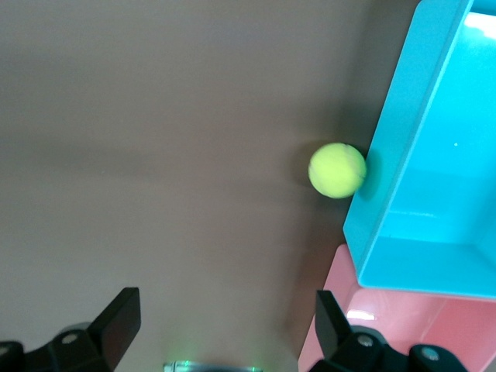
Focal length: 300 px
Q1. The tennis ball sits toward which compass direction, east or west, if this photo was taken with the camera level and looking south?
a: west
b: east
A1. a

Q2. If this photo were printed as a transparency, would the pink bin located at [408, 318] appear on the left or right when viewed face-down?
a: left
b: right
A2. a

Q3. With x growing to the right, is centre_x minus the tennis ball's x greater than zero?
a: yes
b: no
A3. b

